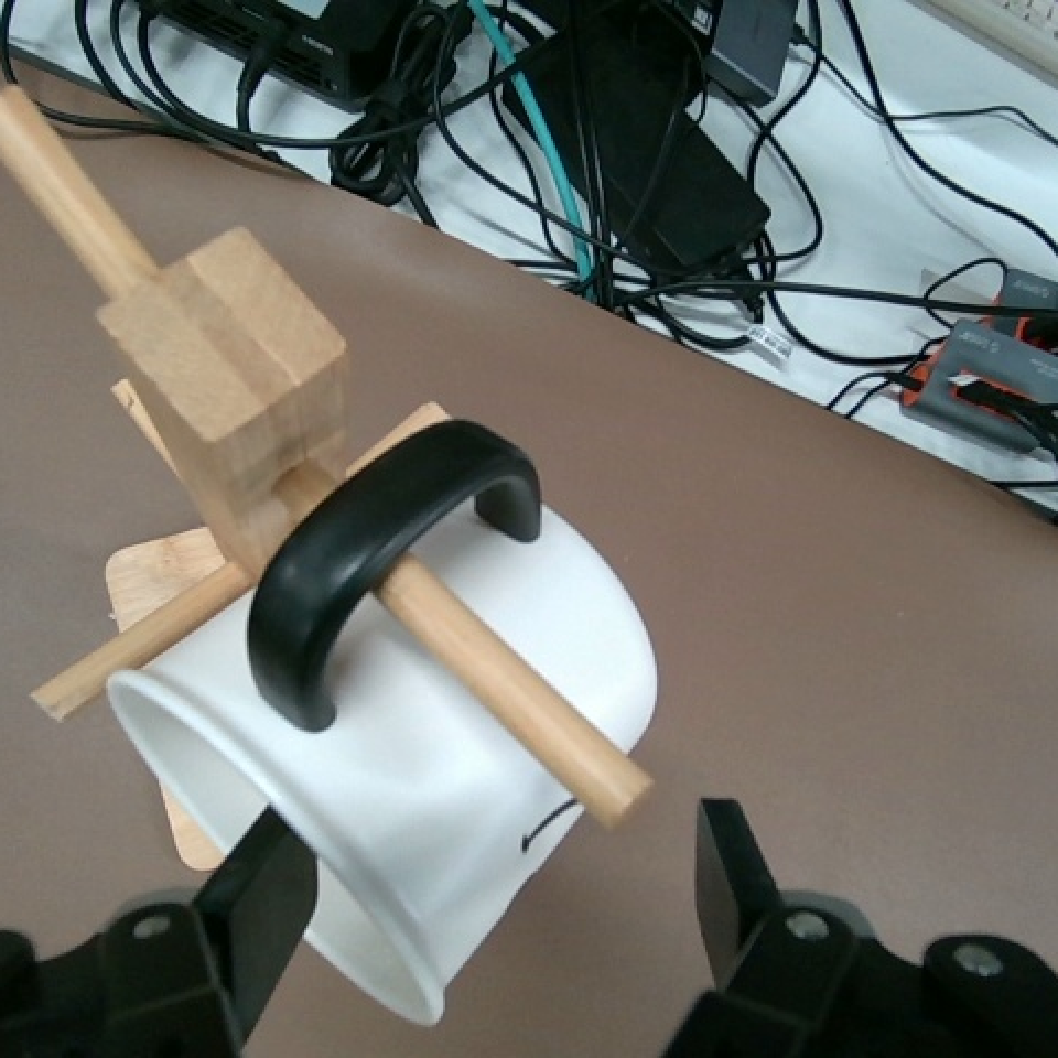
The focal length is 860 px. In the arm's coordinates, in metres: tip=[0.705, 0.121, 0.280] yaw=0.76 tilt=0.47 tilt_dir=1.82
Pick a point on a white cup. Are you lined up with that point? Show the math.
White cup: pixel (422, 805)
Where the gripper would land: (504, 861)
Error right in the image ≈ -0.018 m
Error up in the image ≈ 0.010 m
Image right, in the arm's axes = (cos(yaw), sin(yaw)) = (cos(0.76), sin(0.76)) = (0.725, 0.689)
Image up, in the arm's axes = (-sin(yaw), cos(yaw)) = (-0.689, 0.725)
Move = error right × image right + error up × image up = -0.018 × (0.725, 0.689) + 0.010 × (-0.689, 0.725) = (-0.020, -0.005) m
Goal = tip + move = (0.705, 0.121) + (-0.020, -0.005) = (0.685, 0.116) m
Length of the move = √((-0.020)² + (-0.005)²) = 0.021 m
Lined up (within 0.02 m)? 0.021 ≥ 0.02, so no
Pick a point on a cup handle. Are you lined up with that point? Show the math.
Cup handle: pixel (455, 461)
Where the gripper would land: (504, 861)
Error right in the image ≈ -0.016 m
Error up in the image ≈ 0.065 m
Image right, in the arm's axes = (cos(yaw), sin(yaw)) = (cos(0.76), sin(0.76)) = (0.725, 0.689)
Image up, in the arm's axes = (-sin(yaw), cos(yaw)) = (-0.689, 0.725)
Move = error right × image right + error up × image up = -0.016 × (0.725, 0.689) + 0.065 × (-0.689, 0.725) = (-0.056, 0.036) m
Goal = tip + move = (0.705, 0.121) + (-0.056, 0.036) = (0.649, 0.157) m
Length of the move = √((-0.056)² + 0.036²) = 0.067 m
Lined up (within 0.02 m)? 0.067 ≥ 0.02, so no
